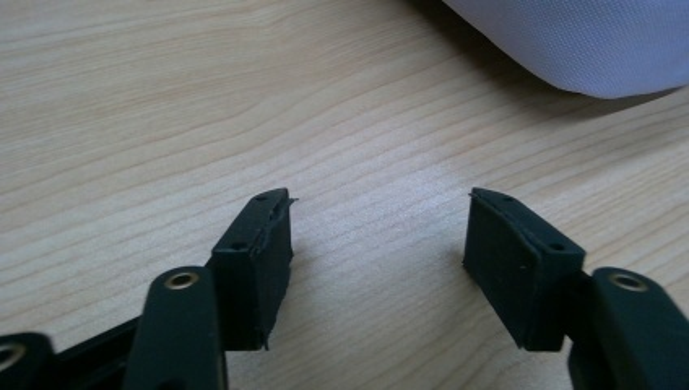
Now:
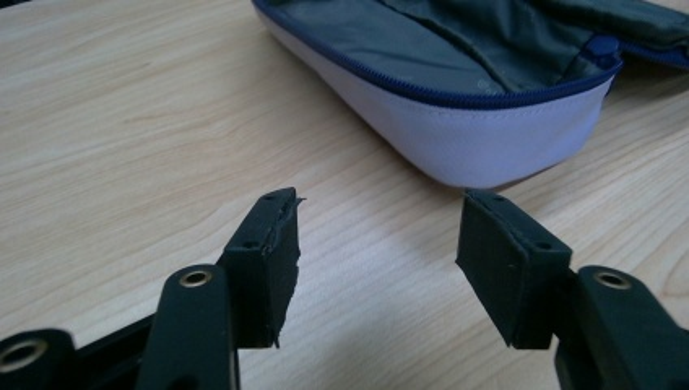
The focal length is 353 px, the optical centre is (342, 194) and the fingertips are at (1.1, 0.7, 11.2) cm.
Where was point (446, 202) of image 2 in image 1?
[546, 117]
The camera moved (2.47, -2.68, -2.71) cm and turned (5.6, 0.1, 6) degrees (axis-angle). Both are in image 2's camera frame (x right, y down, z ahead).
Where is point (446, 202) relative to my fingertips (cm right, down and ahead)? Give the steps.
In image 1: (546, 117)
Lens distortion: small
Without the rotation = (546, 117) rotated by (-5.6, -0.1, -6) degrees = (534, 132)
Disparity in x = 534 - 446 = 88 px
Pixels from centre = 534 - 342 = 192 px
Depth = (focal length * move right - pixels from centre * move ahead) / disparity = (353 * 2.47 - 192 * (-2.71)) / 88 = (871.91 - (-520.32)) / 88 = 1392.23 / 88 = 15.8 cm
Right of the camera = (x - centre x) * depth / focal length = (446 - 342) * 15.8 / 353 = 4.7 cm
Down from the camera = (y - centre y) * depth / focal length = (202 - 194) * 15.8 / 353 = 0.4 cm
Offset = (right, down, depth) - fingertips = (4.7, 0.4, 15.8) - (1.1, 0.7, 11.2) = (3.6, -0.3, 4.6) cm
Between the fingers? no
